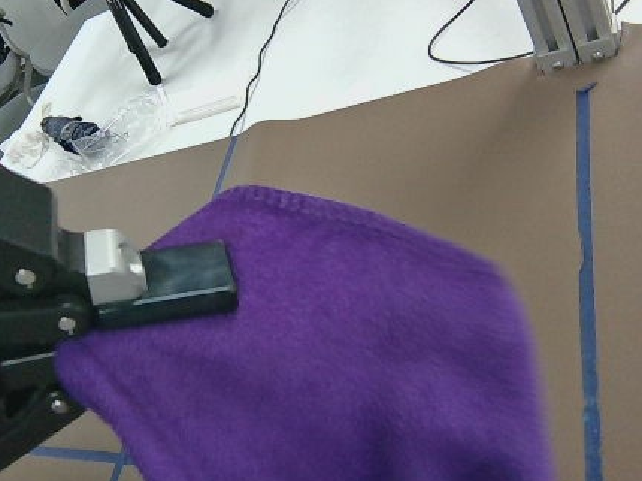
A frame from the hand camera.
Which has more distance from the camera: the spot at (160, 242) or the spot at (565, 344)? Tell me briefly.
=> The spot at (565, 344) is more distant.
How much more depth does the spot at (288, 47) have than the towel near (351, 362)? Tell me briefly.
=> About 35 inches further away.
